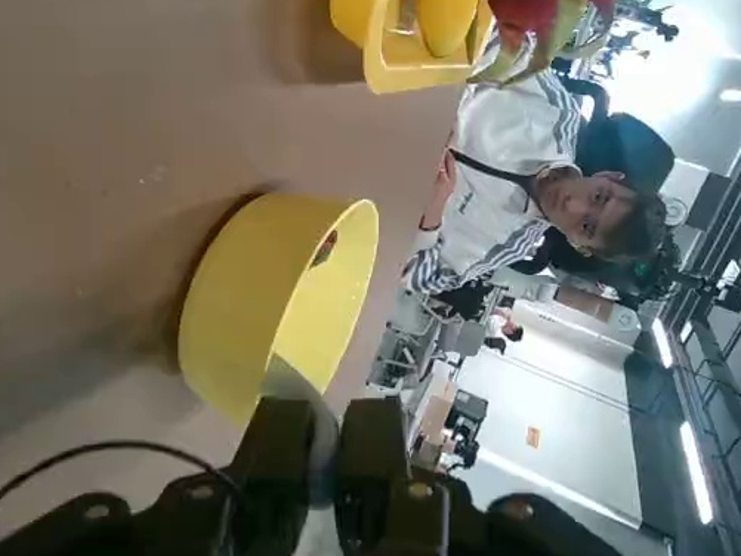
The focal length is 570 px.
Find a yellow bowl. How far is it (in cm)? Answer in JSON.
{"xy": [259, 300], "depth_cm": 20.6}
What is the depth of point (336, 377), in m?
0.551
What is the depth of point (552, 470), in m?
5.603
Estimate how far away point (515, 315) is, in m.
6.825
